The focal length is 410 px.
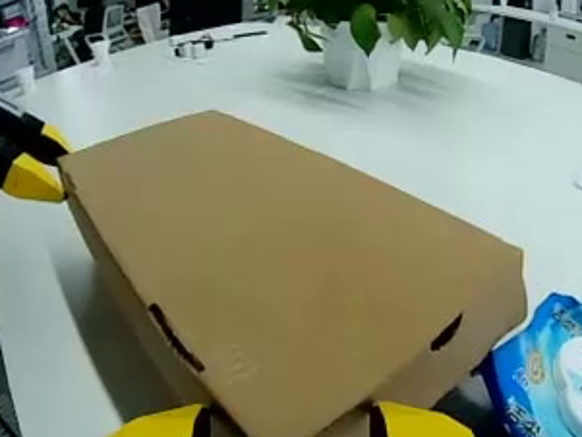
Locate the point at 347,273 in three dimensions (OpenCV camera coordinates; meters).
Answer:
(0.020, 0.019, 0.141)

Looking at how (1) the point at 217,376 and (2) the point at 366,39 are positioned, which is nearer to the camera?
(1) the point at 217,376

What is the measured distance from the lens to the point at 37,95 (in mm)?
1010

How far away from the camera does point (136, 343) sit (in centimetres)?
26.0

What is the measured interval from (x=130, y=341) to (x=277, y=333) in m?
0.19

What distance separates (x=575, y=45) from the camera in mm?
2217

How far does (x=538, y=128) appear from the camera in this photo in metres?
0.54

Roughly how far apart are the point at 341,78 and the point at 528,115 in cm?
33.7

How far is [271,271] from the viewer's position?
0.14m

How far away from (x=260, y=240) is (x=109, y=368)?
6.53 inches

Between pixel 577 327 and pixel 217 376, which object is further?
pixel 577 327

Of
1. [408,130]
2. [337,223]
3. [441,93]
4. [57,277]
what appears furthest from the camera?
[441,93]

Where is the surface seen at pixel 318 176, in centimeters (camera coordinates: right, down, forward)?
(1.4, -2.1, 20.4)

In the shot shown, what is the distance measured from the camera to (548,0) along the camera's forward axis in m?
3.95

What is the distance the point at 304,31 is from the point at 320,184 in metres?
0.64

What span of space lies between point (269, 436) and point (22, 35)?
233.4 centimetres

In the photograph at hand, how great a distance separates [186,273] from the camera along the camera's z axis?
0.14m

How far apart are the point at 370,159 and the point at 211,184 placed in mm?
302

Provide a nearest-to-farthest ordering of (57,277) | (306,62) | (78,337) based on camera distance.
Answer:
(78,337)
(57,277)
(306,62)

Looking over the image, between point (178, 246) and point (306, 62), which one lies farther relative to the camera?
point (306, 62)

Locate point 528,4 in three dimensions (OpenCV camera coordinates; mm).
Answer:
(2942, -2674, 3926)

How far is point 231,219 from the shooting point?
0.17 meters

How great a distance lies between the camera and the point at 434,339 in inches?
4.59
